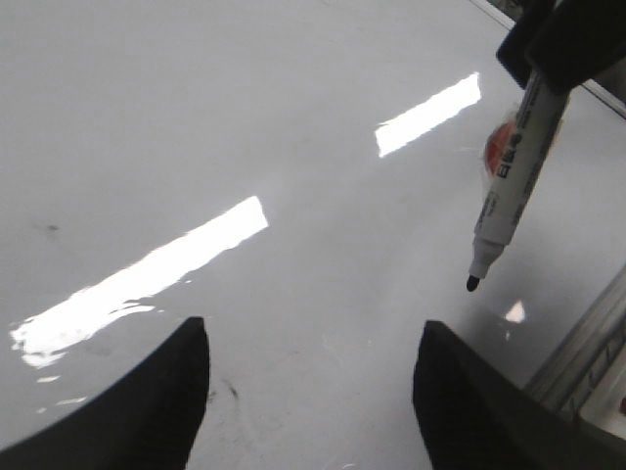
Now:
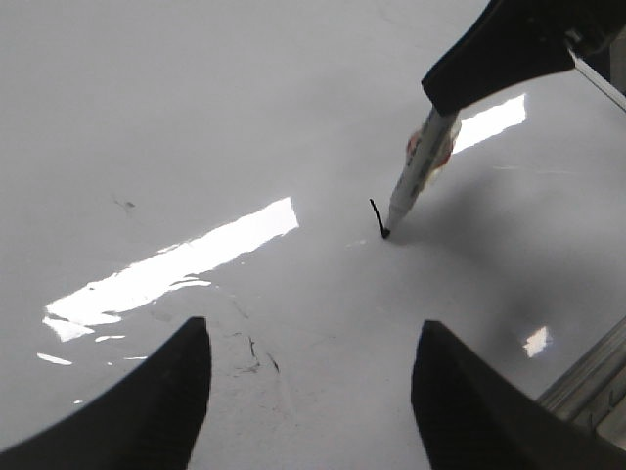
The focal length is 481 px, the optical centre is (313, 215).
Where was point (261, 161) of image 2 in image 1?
[205, 166]
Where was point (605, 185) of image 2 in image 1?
[567, 161]
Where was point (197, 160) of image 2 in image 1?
[132, 170]
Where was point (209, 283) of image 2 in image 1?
[153, 308]
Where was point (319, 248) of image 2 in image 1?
[275, 255]
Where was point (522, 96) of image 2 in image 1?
[475, 75]
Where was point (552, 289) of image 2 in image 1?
[522, 274]
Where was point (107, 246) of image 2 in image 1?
[31, 277]
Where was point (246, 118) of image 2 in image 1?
[186, 121]
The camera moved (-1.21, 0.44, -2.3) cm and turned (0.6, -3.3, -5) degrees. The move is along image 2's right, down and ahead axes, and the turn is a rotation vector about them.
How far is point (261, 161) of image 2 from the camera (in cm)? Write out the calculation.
Match in image 1: (205, 166)
Lens distortion: small
Corrected for the turn = (205, 166) rotated by (-0.6, 3.3, 5) degrees = (238, 164)
Shift in x = 238 - 261 = -23 px
Pixels from centre = 238 - 313 = -75 px
Depth = (focal length · move right - pixels from centre · move ahead) / shift = (481 · (-1.21) - (-75) · (-2.3)) / (-23) = (-582.01 - 172.5) / (-23) = -754.51 / (-23) = 32.8 cm
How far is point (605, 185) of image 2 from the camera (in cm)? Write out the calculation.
Match in image 1: (567, 161)
Lens distortion: small
Corrected for the turn = (567, 161) rotated by (-0.6, 3.3, 5) degrees = (607, 189)
Shift in y = 189 - 185 = 4 px, too small to triangulate
Depth ≈ 43.0 cm
